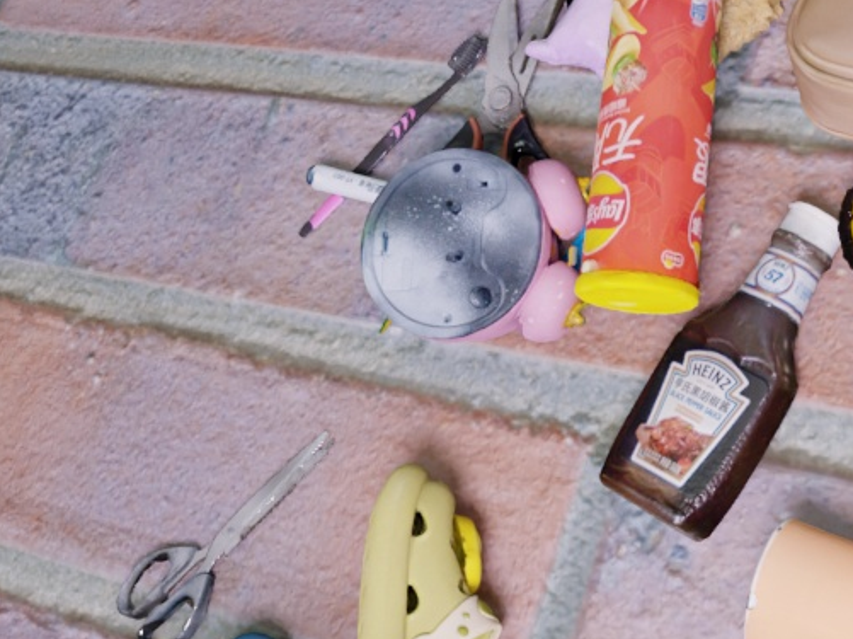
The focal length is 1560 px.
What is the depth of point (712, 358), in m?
0.862
